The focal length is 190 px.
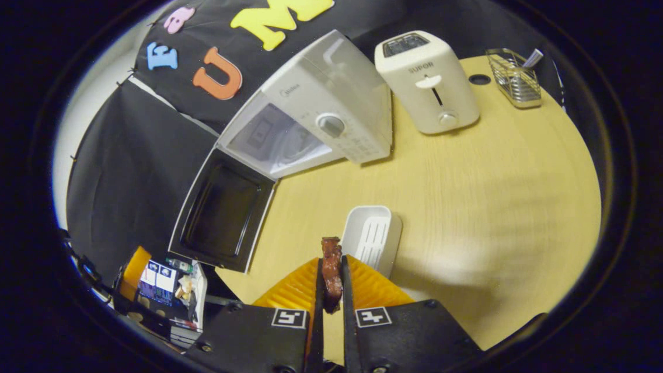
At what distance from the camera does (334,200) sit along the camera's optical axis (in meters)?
0.384

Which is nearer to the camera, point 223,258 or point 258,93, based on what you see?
point 258,93

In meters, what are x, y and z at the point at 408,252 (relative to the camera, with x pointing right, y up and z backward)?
(0.109, -0.104, -0.231)

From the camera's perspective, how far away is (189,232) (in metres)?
0.365

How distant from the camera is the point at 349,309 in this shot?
0.237 feet

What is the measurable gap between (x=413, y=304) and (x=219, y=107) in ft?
3.855

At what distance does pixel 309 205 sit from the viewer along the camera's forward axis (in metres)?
0.432

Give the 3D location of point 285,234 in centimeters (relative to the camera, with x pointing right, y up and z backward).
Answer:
(-11.2, -13.4, -43.6)

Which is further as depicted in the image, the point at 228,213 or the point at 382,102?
the point at 228,213

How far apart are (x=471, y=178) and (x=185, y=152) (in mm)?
1270

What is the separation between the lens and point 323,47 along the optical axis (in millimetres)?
229

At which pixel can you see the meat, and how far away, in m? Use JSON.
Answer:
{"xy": [331, 271], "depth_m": 0.114}

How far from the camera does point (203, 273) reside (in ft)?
2.763

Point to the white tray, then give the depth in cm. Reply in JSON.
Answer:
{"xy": [372, 236], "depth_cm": 27.2}

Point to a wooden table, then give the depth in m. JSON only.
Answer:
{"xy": [474, 163], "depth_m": 0.221}

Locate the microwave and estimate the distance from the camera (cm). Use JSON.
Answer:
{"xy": [323, 119], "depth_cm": 26.3}

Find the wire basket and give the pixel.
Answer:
(514, 80)

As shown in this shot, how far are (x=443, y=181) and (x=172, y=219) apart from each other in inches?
57.73

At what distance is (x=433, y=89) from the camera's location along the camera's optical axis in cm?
20.9

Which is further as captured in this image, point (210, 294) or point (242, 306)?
point (210, 294)

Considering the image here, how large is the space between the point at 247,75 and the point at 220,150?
50.3 centimetres

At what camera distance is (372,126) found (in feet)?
0.935
